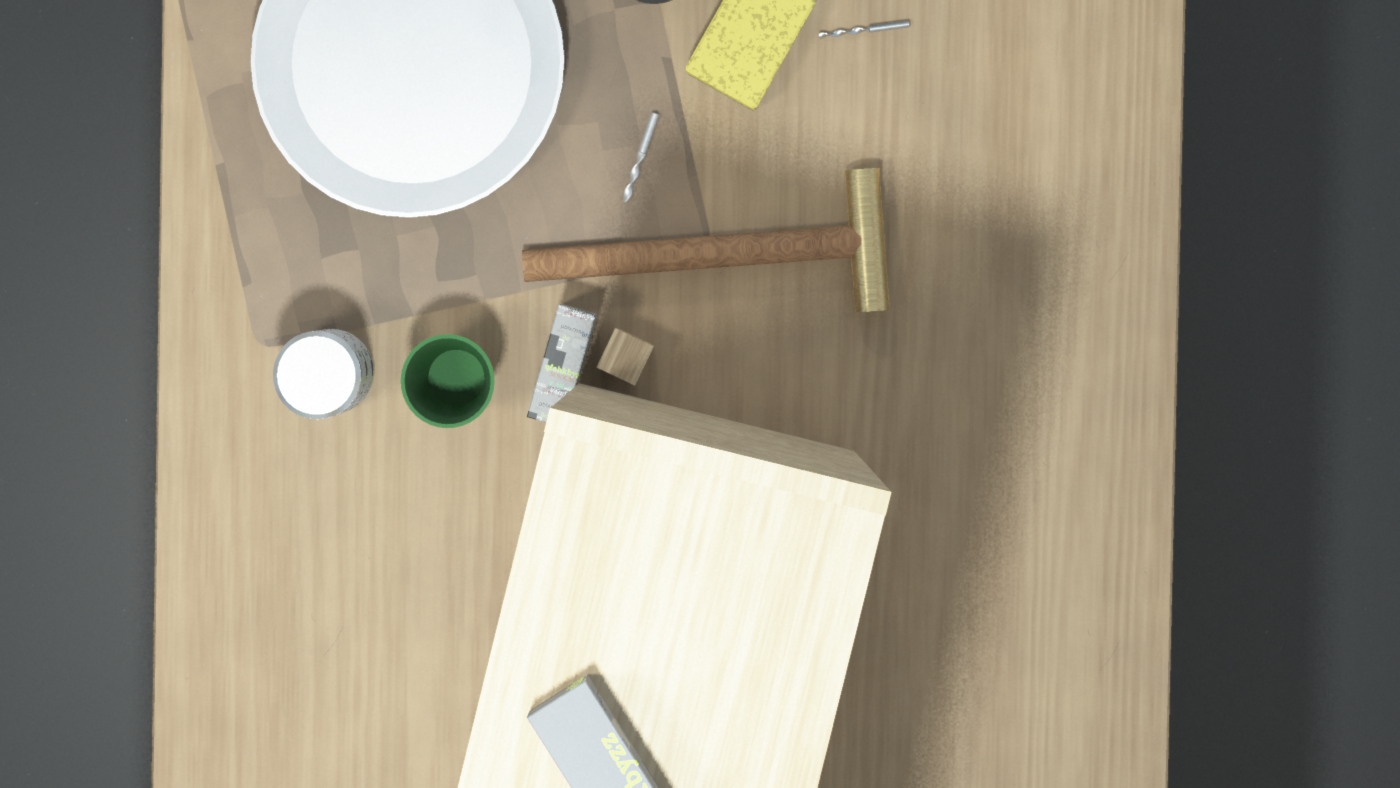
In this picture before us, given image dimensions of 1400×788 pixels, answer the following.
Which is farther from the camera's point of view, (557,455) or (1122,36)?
(1122,36)

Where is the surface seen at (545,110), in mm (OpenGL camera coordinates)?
(-119, 218, -2896)

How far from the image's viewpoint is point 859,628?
9.663ft

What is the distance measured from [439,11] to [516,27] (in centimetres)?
6.1

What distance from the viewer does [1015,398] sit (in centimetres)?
294.0

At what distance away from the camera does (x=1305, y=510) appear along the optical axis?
3597 millimetres

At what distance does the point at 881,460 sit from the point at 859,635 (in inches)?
5.43

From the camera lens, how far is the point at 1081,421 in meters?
2.940

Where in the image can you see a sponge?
[747, 46]

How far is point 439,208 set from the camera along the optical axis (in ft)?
9.485

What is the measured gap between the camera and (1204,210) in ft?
11.773

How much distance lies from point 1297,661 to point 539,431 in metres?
0.986

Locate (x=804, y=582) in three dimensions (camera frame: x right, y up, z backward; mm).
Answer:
(66, -119, -2374)

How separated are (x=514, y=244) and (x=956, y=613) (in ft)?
1.474

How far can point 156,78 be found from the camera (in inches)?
141.13

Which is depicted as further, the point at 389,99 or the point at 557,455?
the point at 389,99

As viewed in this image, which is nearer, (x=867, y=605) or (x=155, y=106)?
(x=867, y=605)

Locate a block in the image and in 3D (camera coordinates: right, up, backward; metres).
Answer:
(625, 356), at (-0.057, 0.029, -2.897)

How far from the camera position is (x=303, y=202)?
115.53 inches
